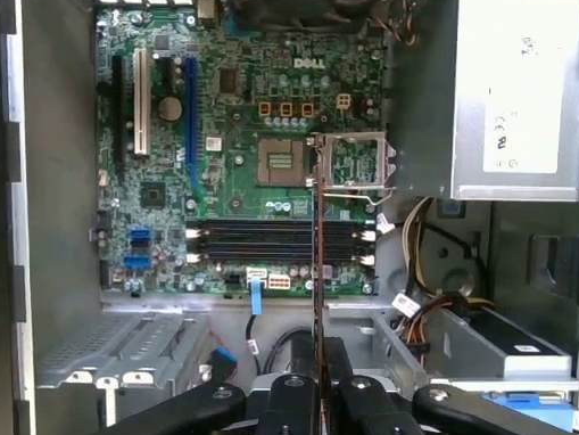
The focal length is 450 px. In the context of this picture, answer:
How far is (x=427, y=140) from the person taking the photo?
297 millimetres

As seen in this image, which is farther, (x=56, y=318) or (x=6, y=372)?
(x=56, y=318)

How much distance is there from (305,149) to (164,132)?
123 mm

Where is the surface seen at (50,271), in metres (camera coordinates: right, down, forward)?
(-0.160, 0.036, 0.297)

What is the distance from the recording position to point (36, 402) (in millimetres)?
254

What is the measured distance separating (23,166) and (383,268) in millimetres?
298

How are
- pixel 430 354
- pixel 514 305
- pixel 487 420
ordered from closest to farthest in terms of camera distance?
pixel 487 420
pixel 514 305
pixel 430 354

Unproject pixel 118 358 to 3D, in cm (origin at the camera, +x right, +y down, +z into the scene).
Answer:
(-11.4, 9.3, 29.4)

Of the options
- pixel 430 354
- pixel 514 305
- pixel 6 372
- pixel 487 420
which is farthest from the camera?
pixel 430 354

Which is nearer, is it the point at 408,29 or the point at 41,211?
the point at 41,211

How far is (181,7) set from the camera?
0.38 m

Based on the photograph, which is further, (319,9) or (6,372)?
(319,9)

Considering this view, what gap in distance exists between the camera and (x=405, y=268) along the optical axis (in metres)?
0.41

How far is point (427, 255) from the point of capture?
0.41m

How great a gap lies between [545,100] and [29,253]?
0.30 meters

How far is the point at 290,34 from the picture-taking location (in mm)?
384

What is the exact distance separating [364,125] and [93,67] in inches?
9.36

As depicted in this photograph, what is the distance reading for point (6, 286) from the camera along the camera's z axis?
23.9 cm

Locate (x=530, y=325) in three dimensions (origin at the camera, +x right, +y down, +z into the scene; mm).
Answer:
(174, 78, 322)

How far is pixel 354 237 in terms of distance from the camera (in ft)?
1.29

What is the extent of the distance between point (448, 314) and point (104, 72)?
0.35 metres

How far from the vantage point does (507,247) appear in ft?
1.24

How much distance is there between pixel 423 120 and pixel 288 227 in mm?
147
